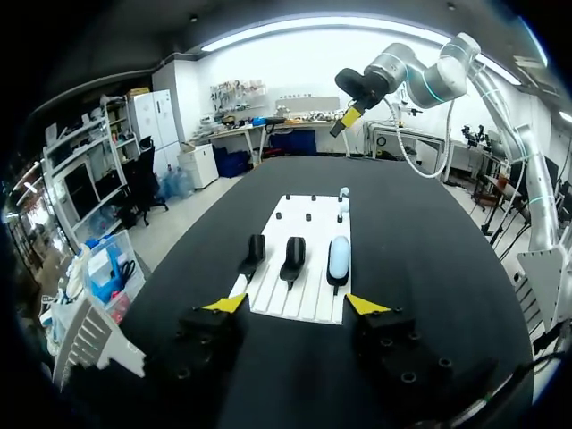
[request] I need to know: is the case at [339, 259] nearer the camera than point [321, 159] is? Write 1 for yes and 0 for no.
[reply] 1
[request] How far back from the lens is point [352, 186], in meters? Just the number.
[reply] 0.502
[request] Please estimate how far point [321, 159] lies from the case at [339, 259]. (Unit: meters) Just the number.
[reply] 0.586
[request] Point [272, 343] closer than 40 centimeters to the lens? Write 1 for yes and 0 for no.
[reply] 1
